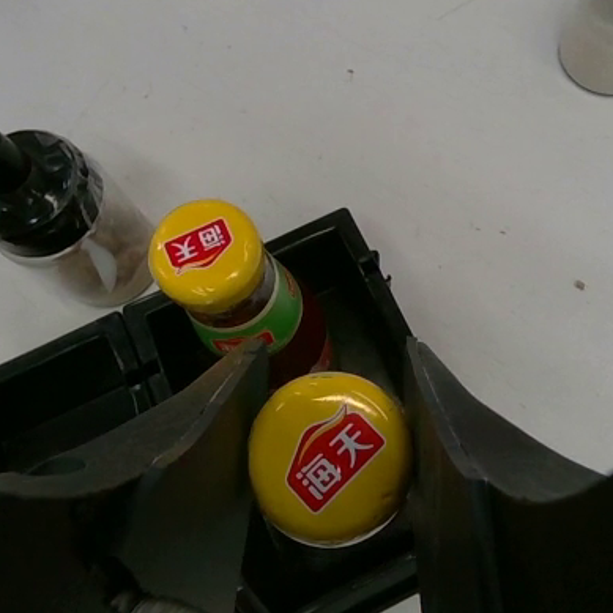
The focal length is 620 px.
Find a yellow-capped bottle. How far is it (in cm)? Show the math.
Location: (330, 457)
Edge pixels: (330, 372), (330, 547)
Size in pixels = 547 - 372 = 175 px
Actual size ≈ 3.3 cm
Distance from the camera = focal length * actual size / size in pixels = 620 * 3.3 / 175 = 11.7 cm
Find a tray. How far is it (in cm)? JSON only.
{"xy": [48, 374], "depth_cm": 30.1}
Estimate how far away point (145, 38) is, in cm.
43.9
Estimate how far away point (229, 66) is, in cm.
42.8
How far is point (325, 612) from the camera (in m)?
0.283
